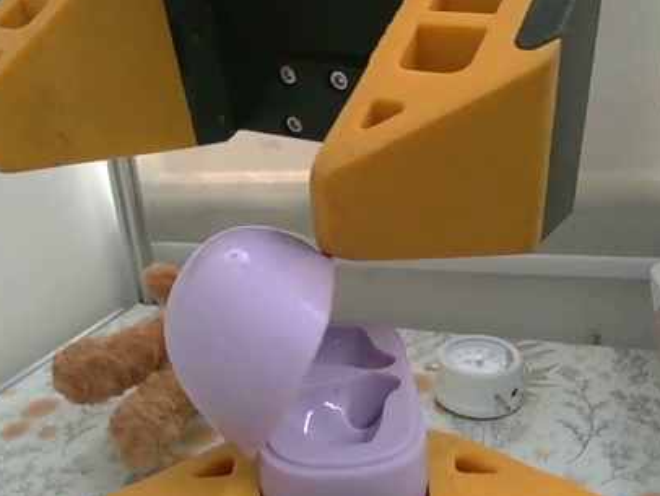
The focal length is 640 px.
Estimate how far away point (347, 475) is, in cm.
6.7
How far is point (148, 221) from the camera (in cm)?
103.0
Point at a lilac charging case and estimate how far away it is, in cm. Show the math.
Position in the image: (314, 394)
Endpoints: (246, 452), (411, 372)
Size in the image = sqrt((411 - 246)**2 + (452 - 372)**2) = 183 px
Physical size ~ 2.3 cm
Depth = focal length * physical size / size in the image = 640 * 2.3 / 183 = 8.0 cm
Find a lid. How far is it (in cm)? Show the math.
Position in the image: (252, 296)
Endpoints: (201, 412), (285, 233)
Size in the image = sqrt((285 - 201)**2 + (412 - 233)**2) = 198 px
Physical size ~ 2.4 cm
Depth = focal length * physical size / size in the image = 640 * 2.4 / 198 = 7.8 cm
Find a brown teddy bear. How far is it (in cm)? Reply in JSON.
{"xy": [104, 366], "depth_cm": 58.5}
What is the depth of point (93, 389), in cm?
58.0
